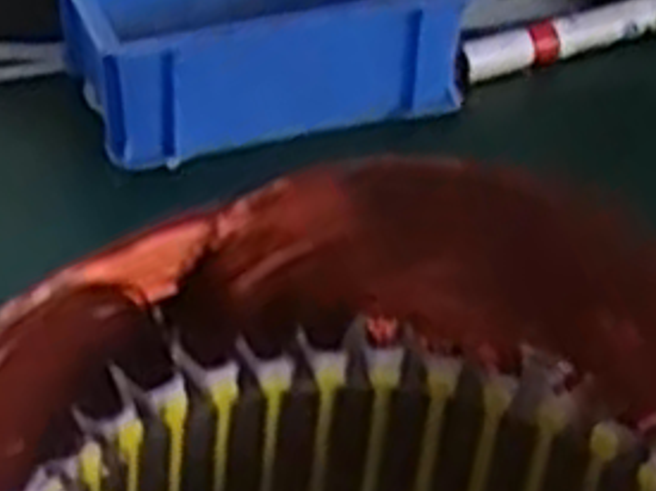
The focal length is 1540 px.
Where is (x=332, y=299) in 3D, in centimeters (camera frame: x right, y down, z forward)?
(0.1, 0.8, 24.7)

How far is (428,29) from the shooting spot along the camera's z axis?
57.7 centimetres

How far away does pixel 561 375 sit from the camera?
25.4 cm

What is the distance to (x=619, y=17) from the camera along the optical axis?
651 mm

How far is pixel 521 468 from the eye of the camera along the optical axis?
10.26 inches

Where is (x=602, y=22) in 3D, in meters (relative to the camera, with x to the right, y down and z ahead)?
(0.113, -0.092, 0.648)

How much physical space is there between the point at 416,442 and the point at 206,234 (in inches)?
2.10

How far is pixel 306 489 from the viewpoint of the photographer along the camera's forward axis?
0.267m

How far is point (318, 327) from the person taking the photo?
0.252 m

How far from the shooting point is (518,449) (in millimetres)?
259

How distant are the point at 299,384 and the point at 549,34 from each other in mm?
404

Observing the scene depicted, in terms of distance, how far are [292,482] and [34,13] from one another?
1.415 feet

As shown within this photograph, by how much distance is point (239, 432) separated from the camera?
25.8 cm

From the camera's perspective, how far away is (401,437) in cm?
26.4

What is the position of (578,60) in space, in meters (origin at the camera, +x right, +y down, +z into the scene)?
(0.103, -0.076, 0.646)

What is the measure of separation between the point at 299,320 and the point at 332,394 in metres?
0.015

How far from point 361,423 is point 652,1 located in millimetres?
437

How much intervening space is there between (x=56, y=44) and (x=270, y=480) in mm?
411
